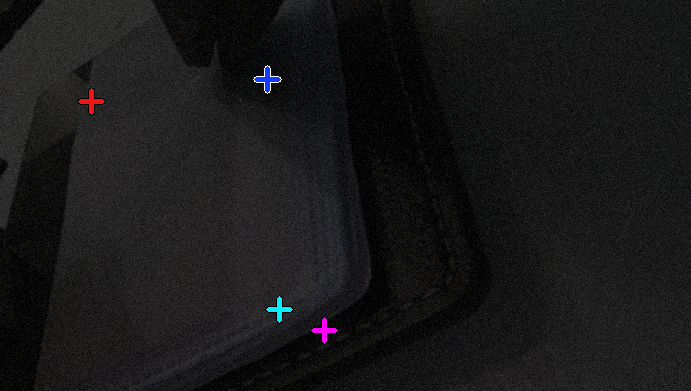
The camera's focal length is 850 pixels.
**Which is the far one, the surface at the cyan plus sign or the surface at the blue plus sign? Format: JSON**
{"value": "surface at the blue plus sign"}

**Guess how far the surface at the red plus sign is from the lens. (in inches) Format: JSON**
{"value_in": 6.4}

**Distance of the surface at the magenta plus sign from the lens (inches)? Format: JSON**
{"value_in": 4.3}

